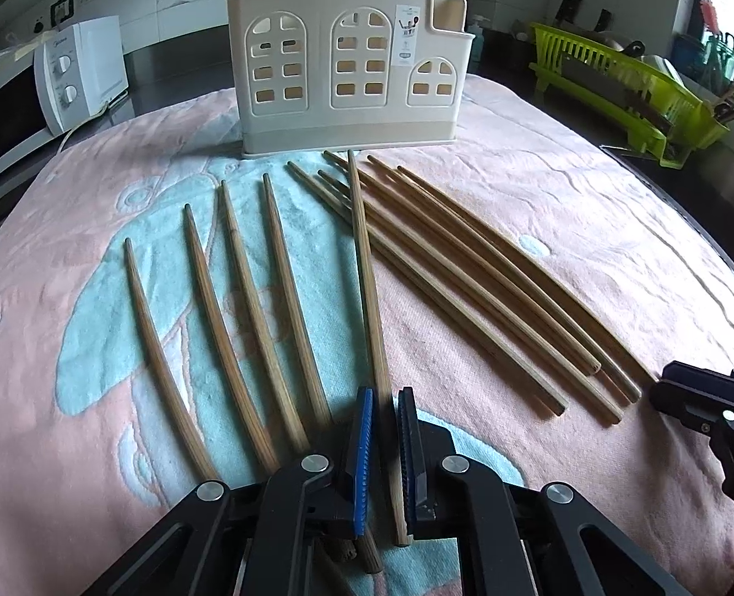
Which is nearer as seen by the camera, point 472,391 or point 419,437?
point 419,437

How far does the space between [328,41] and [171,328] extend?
0.213 meters

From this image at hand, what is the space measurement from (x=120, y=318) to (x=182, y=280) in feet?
0.137

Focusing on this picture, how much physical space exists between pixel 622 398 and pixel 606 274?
0.296ft

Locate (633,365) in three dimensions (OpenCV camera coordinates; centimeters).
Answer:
(14.1, 3.5, 13.7)

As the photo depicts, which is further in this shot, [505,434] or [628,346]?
[628,346]

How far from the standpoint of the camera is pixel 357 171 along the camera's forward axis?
23.0 cm

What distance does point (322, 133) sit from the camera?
250mm

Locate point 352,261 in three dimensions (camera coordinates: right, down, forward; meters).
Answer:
(-0.008, -0.019, 0.177)

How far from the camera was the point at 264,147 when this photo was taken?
0.251 meters

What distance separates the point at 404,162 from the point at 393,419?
19.6cm

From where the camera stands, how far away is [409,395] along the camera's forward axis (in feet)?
0.373

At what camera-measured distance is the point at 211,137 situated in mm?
293

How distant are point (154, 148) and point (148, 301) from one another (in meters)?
0.237

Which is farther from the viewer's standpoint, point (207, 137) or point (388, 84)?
point (207, 137)

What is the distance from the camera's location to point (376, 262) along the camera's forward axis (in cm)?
17.9

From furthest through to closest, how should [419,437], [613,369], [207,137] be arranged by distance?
[207,137], [613,369], [419,437]

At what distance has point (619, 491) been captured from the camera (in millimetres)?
98

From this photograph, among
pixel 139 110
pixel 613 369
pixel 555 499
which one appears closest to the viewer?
pixel 555 499

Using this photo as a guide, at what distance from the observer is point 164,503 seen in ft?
0.312

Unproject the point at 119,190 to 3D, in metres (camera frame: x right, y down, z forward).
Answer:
(-0.221, -0.097, 0.232)

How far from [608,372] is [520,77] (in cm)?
93.5

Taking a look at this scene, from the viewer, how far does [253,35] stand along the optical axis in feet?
0.584
